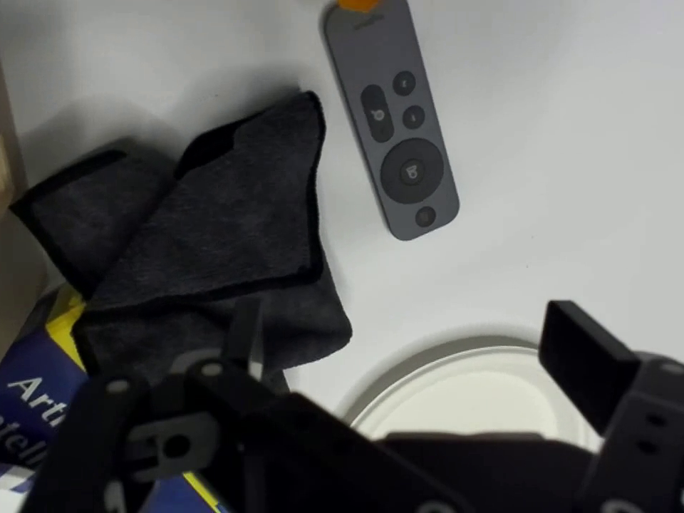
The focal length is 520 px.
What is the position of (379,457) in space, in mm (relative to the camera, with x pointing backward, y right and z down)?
(-81, 6, 31)

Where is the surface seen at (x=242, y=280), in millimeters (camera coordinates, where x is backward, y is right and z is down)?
(-264, -51, 12)

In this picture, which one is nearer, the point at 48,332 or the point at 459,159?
the point at 48,332

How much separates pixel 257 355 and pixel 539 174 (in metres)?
0.263

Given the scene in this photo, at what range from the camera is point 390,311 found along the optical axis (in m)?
0.356

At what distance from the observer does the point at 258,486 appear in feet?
0.319

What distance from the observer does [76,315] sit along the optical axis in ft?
0.815

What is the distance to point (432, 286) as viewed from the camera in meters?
0.357

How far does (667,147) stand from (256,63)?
10.82 inches

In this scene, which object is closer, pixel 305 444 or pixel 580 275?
pixel 305 444

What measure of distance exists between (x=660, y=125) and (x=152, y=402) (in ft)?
1.203

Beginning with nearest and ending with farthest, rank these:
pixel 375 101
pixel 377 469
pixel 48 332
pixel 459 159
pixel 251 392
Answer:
pixel 377 469, pixel 251 392, pixel 48 332, pixel 375 101, pixel 459 159

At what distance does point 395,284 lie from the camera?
0.349 meters

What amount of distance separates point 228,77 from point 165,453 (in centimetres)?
21.3

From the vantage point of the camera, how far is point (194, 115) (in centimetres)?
27.5

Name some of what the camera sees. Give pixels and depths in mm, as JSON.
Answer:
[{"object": "remote", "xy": [390, 121], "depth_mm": 300}, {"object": "dark grey towel", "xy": [226, 221], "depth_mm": 258}]

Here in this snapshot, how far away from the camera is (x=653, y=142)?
0.359m

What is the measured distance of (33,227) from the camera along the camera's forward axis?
0.234 meters
